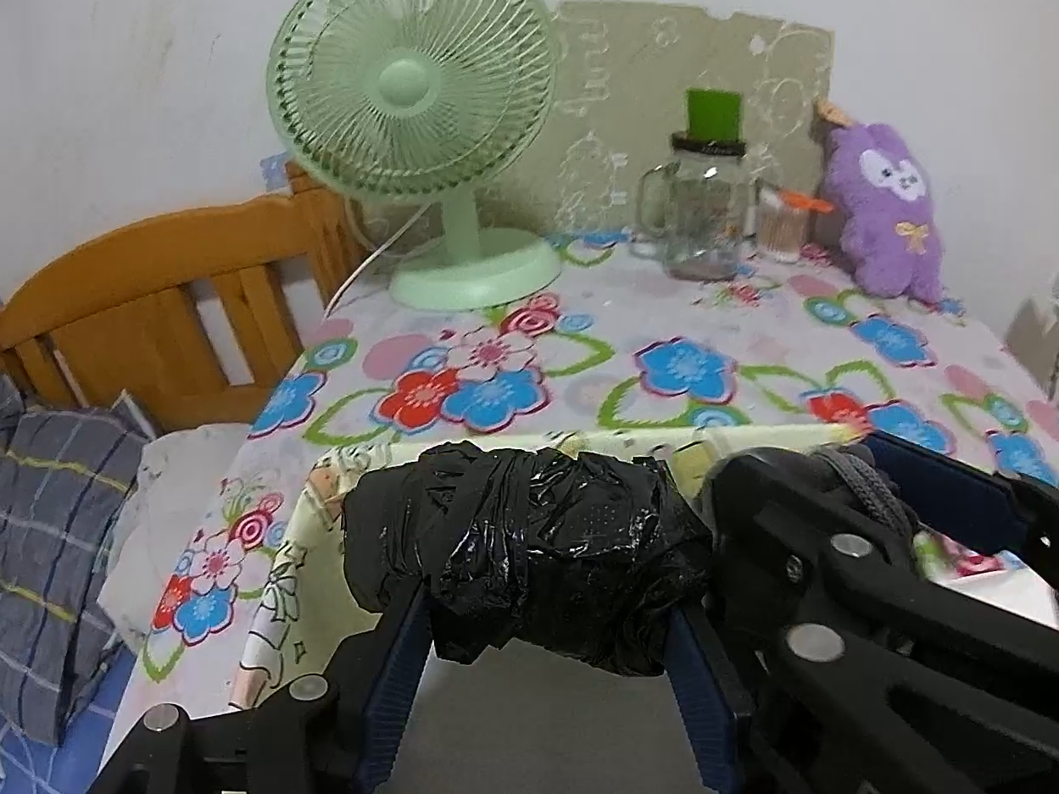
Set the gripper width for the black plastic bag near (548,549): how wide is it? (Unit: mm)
approximately 42 millimetres
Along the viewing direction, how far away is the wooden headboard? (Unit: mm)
approximately 588 millimetres
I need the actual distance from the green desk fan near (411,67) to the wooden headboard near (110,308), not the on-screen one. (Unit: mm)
approximately 674 millimetres
